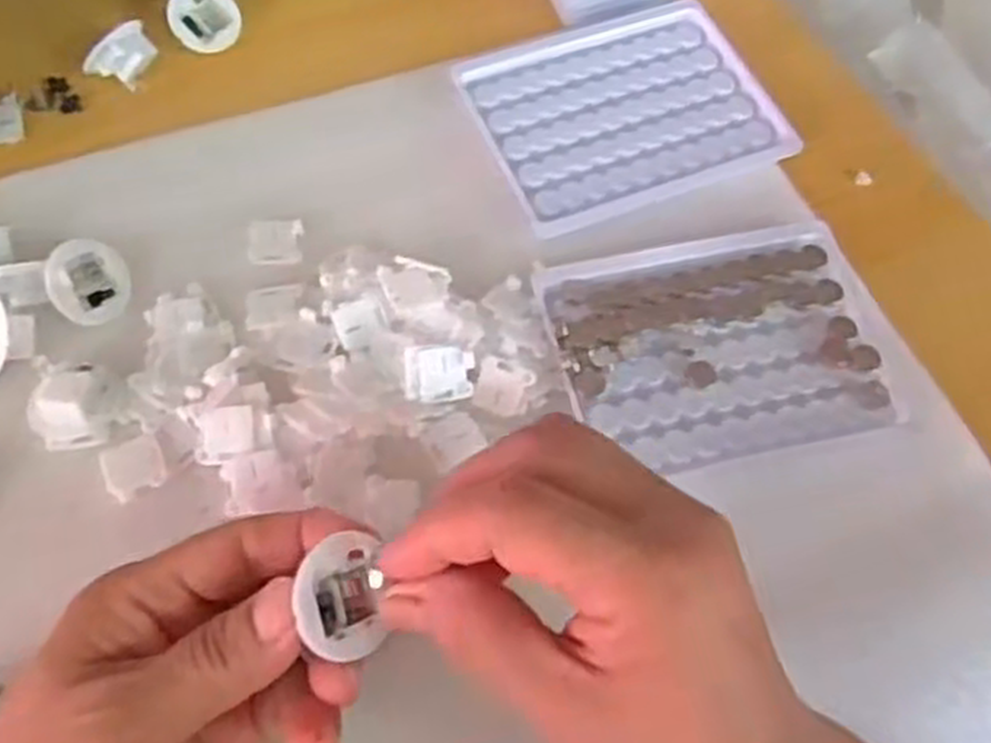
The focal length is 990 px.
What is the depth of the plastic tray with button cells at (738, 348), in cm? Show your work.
Endpoints: (564, 378), (866, 311)
True span ≈ 12.0 cm
Apparent span = √((866 - 564)² + (378 - 311)²) = 309 px
Distance = focal length × true span / apparent span = 990 × 12.0 / 309 = 38.4 cm
